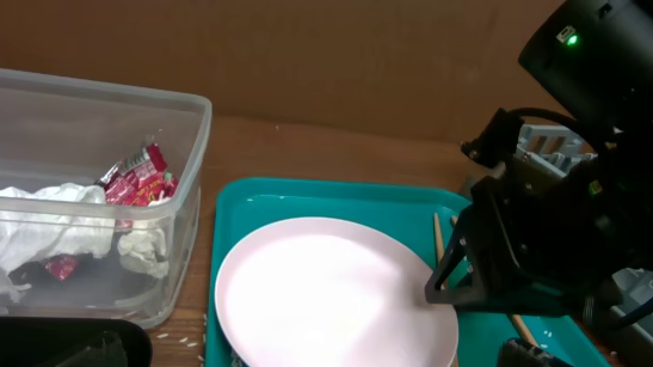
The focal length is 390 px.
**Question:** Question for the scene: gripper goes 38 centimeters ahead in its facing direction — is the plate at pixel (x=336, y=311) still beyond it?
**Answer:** No.

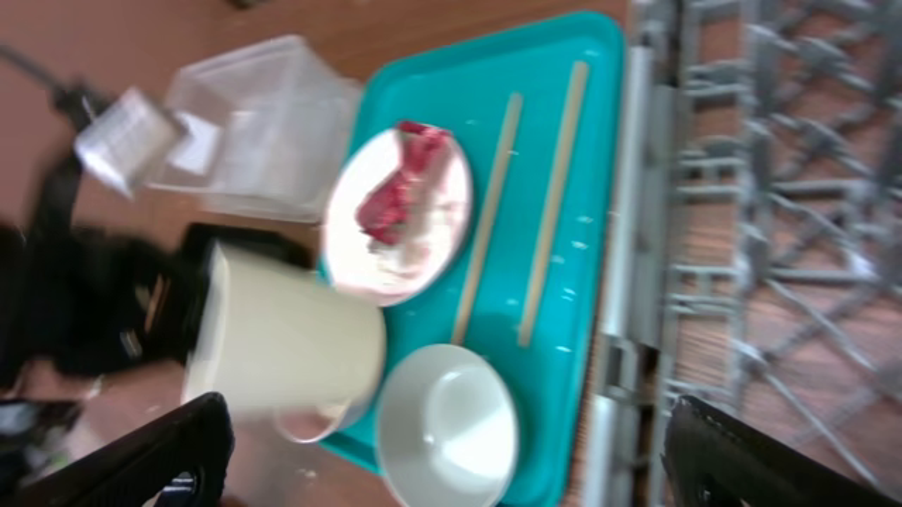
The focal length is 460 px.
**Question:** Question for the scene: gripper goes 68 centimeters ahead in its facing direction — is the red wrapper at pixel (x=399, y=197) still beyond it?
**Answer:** No.

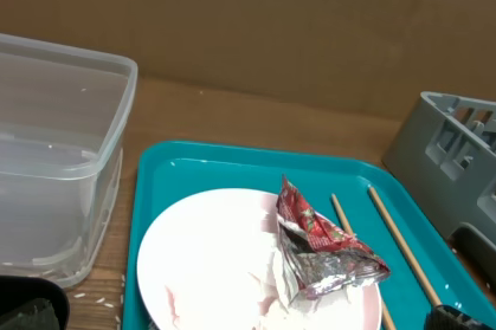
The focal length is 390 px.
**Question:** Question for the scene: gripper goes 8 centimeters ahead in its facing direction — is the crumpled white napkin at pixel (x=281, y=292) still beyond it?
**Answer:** Yes.

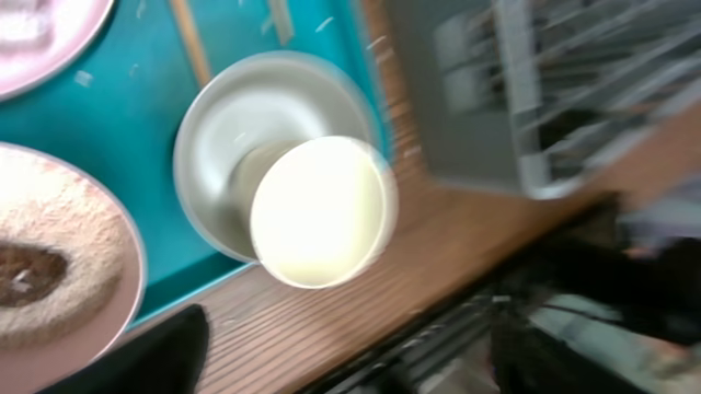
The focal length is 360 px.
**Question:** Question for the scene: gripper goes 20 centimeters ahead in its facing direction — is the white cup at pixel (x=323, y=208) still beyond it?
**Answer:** No.

